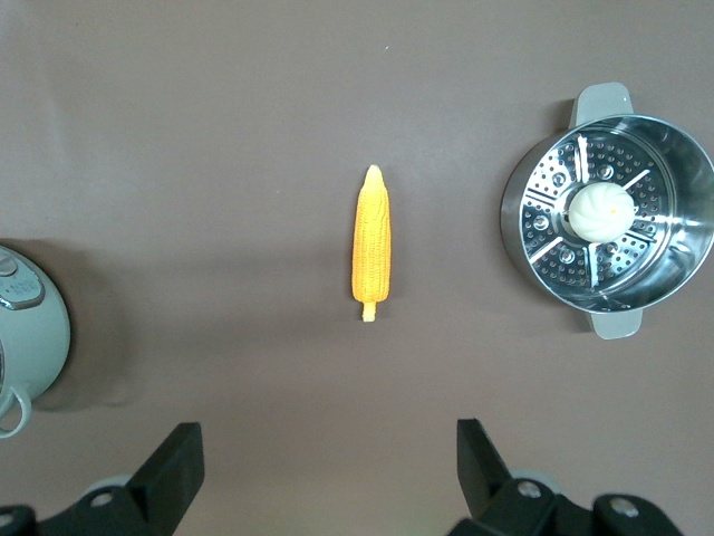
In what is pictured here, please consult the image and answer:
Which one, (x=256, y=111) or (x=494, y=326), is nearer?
(x=256, y=111)

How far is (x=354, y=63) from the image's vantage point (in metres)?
0.557

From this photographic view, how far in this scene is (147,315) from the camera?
24.48 inches

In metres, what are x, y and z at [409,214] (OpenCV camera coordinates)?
(0.068, -0.075, 0.590)

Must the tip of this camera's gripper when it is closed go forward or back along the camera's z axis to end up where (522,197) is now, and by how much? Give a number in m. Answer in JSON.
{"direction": "forward", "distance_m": 0.345}

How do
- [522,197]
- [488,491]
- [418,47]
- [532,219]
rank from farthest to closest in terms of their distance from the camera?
[532,219] > [418,47] > [522,197] > [488,491]

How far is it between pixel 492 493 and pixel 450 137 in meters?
0.522

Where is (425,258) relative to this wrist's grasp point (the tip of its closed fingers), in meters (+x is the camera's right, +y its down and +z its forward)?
(0.102, -0.075, 0.437)

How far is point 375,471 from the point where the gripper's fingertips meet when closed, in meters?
0.555

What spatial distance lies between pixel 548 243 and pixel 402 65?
0.310 metres

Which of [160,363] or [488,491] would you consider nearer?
[488,491]

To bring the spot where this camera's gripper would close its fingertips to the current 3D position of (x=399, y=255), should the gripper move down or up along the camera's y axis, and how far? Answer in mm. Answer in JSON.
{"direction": "up", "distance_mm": 80}

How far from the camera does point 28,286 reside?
1.783ft

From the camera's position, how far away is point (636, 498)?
97 millimetres

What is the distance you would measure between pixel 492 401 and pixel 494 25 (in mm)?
514

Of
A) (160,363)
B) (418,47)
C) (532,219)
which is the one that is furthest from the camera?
(160,363)

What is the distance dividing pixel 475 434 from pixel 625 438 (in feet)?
2.147

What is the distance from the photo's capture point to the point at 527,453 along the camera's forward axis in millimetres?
649

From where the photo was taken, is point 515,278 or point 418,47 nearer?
point 418,47

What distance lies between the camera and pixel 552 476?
0.654 metres

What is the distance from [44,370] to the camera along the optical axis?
566mm

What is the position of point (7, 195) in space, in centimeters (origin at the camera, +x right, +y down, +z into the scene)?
(-49.1, -10.3, 59.5)

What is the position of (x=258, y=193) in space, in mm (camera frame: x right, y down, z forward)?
(-139, -104, 589)

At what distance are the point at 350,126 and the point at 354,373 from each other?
346mm

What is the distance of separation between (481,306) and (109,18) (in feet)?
2.050

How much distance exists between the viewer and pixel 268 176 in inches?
23.02

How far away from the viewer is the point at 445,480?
659mm
